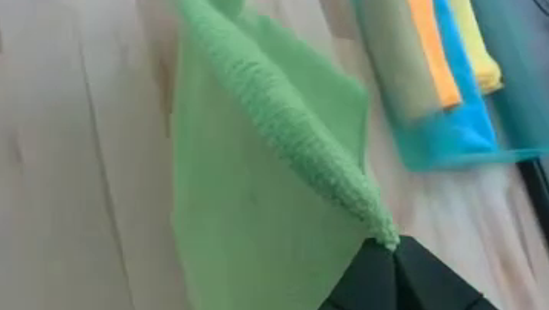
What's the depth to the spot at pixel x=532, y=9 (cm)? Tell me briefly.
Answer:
Depth: 267 cm.
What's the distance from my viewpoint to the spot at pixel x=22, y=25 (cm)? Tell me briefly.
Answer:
That's 33 cm.
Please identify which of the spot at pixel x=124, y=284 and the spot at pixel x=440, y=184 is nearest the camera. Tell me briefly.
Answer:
The spot at pixel x=124, y=284 is nearer.
